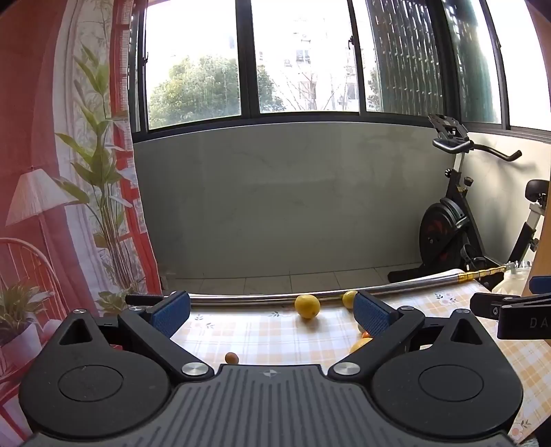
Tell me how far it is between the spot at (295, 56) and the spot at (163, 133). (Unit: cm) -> Best guess: 100.1 cm.
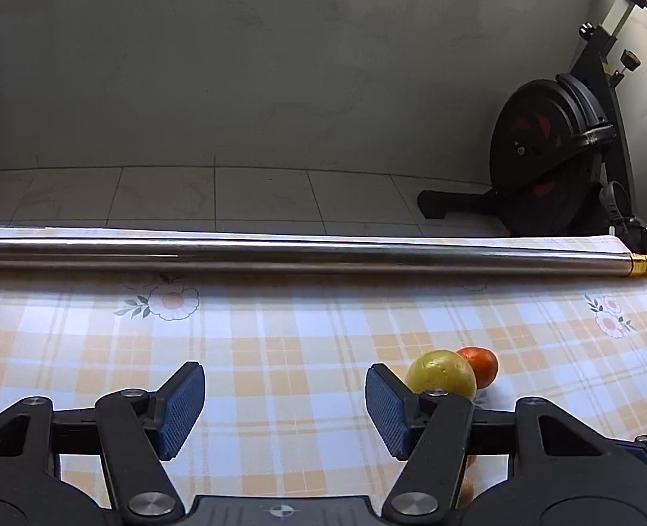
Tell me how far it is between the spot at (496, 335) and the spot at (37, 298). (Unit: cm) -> Best guess: 37.6 cm.
